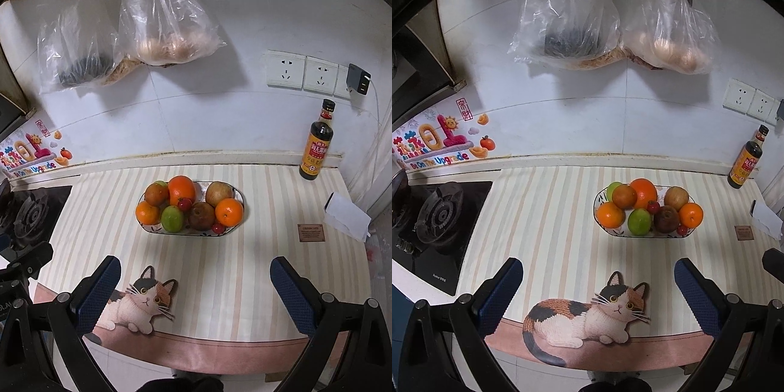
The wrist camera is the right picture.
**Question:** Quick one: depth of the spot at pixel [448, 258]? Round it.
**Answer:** 17in.

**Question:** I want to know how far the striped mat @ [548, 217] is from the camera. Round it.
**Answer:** 19in.

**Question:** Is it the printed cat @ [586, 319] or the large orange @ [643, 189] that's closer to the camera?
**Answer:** The printed cat.

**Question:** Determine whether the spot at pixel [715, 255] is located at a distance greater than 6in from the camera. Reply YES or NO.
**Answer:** YES.

